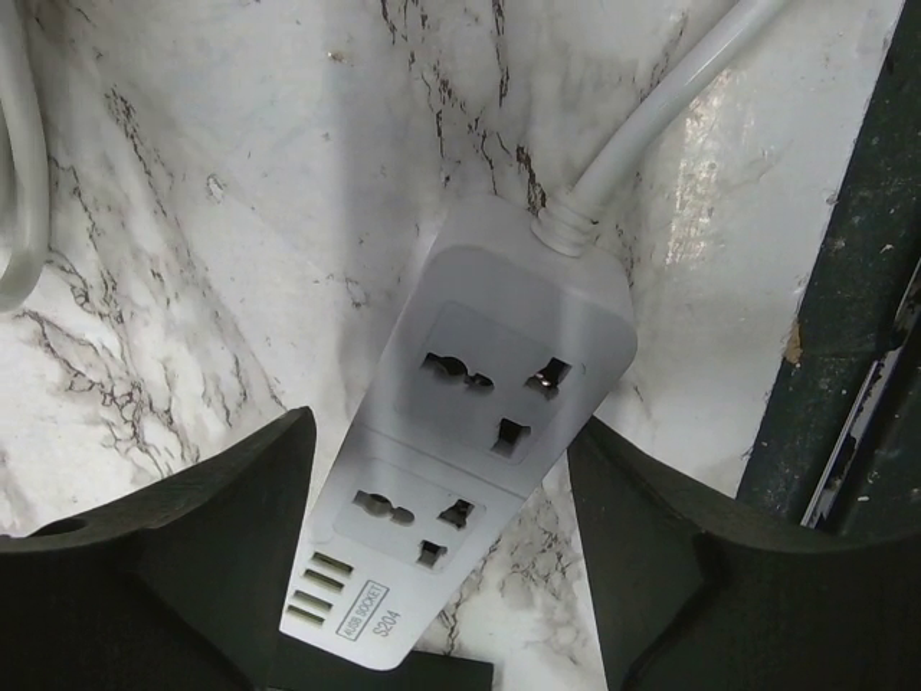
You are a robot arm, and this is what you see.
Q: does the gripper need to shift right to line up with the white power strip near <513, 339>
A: Yes.
